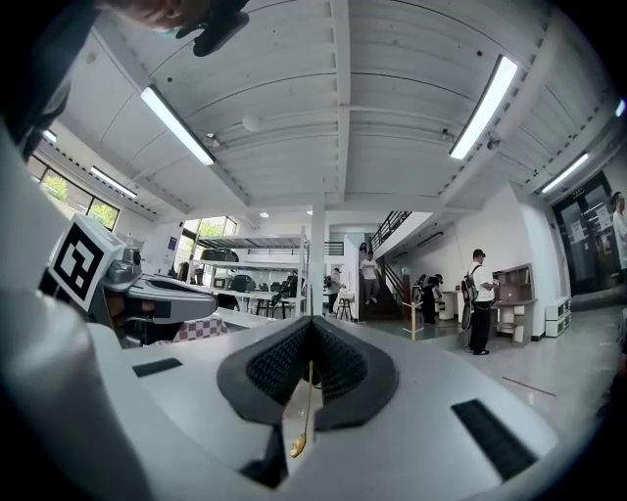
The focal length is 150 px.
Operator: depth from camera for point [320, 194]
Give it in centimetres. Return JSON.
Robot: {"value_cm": 270}
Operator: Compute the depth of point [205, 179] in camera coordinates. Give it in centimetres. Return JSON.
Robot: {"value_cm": 226}
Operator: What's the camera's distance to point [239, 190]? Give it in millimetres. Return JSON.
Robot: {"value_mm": 2601}
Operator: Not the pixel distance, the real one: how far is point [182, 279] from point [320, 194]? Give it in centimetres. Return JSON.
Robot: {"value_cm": 584}
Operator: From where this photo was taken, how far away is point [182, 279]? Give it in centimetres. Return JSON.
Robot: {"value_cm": 446}
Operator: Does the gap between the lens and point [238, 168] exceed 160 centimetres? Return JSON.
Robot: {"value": true}
